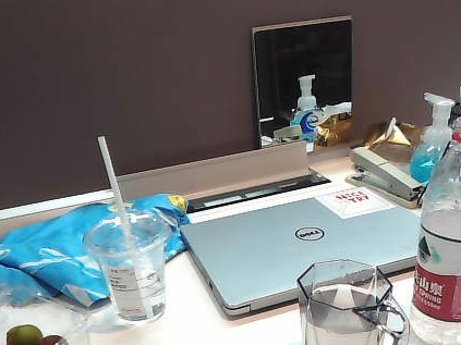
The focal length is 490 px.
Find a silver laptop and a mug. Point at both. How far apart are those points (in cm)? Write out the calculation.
Silver laptop: at (251, 256), depth: about 64.9 cm
Mug: at (350, 310), depth: about 40.3 cm
Offset in the image plane: about 7.9 cm
Depth offset = 64.9 - 40.3 = 24.6 cm
Total distance = sqrt(offset in the image plane^2 + depth offset^2) = sqrt(7.9^2 + 24.6^2) = 25.8 cm
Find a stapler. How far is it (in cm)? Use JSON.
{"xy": [377, 174], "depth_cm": 83.9}
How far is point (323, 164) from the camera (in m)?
0.987
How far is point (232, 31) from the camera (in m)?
0.849
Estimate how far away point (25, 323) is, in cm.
58.4
